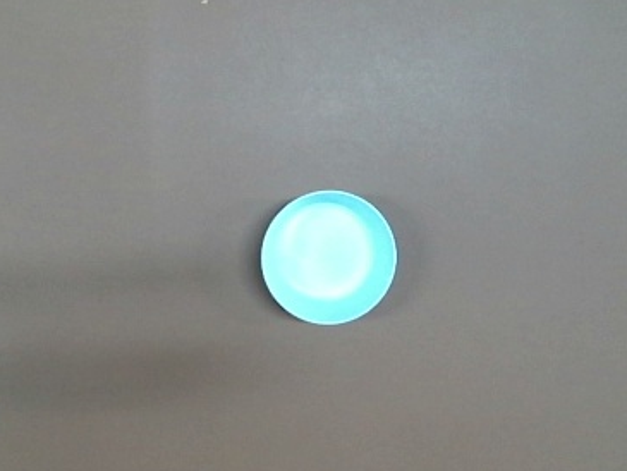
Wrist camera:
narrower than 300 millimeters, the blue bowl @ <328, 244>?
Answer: Yes.
